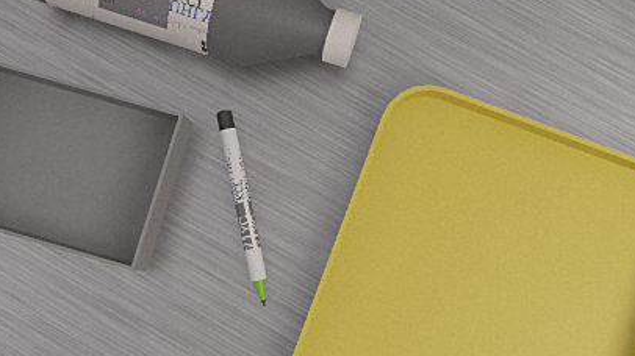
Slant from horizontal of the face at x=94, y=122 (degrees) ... 0 deg
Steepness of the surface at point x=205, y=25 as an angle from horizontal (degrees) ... 44 deg
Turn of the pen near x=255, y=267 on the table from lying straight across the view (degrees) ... 77 deg
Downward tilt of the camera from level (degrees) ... 84 deg
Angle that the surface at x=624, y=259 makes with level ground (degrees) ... 0 deg
